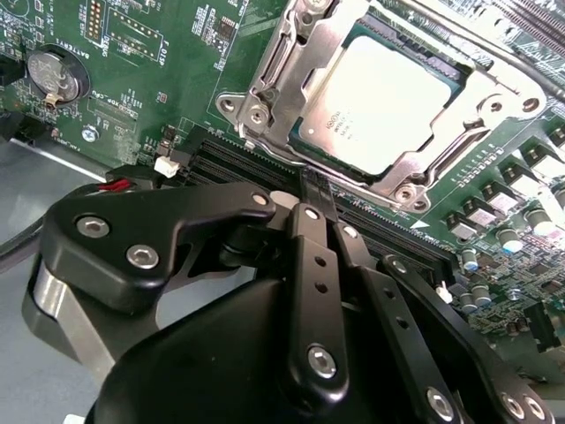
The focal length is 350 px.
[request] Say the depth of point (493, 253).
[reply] It's roughly 16.9 cm from the lens.
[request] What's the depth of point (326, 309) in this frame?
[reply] Looks like 7.7 cm.
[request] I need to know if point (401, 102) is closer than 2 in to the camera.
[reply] No
